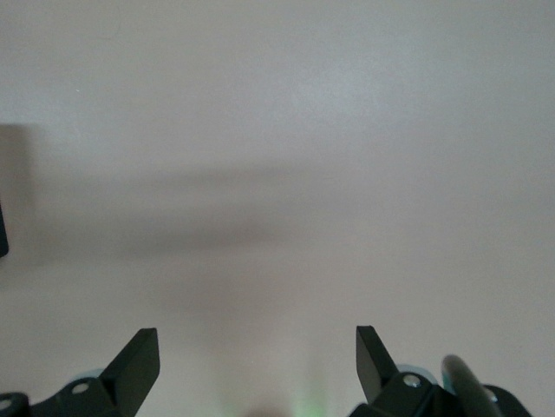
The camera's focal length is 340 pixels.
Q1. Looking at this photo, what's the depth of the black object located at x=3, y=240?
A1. 0.589 m

